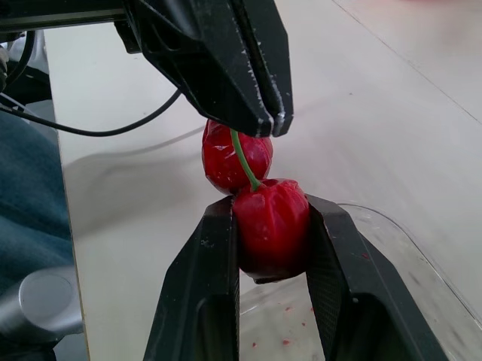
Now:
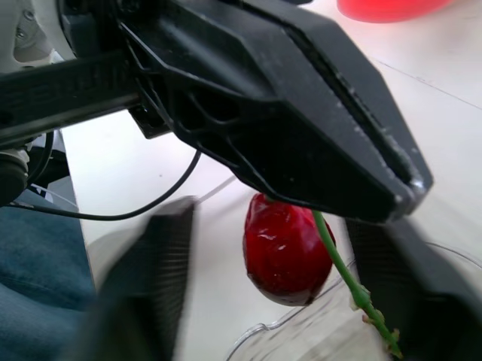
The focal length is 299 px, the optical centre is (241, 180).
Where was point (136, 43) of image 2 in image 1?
out of view
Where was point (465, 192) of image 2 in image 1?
[421, 173]
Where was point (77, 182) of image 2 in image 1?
[60, 104]
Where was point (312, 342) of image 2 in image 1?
hidden
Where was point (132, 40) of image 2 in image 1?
out of view
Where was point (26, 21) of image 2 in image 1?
out of view
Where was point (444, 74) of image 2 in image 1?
[433, 62]
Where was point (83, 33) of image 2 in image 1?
out of view
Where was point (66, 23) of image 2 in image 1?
out of view
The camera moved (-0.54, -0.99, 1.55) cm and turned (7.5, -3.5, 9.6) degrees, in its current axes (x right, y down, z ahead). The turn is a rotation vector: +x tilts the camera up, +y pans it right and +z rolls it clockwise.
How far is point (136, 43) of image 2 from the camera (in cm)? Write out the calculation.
In image 1: out of view, so can't triangulate
Depth by eye ~ 6.4 cm
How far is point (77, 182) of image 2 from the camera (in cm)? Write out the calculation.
In image 1: (60, 104)
Lens distortion: small
Without the rotation = (60, 104) rotated by (-7.5, 3.5, -9.6) degrees = (81, 174)
Disparity in y = 174 - 182 = -8 px, too small to triangulate
Depth by eye ~ 37.7 cm
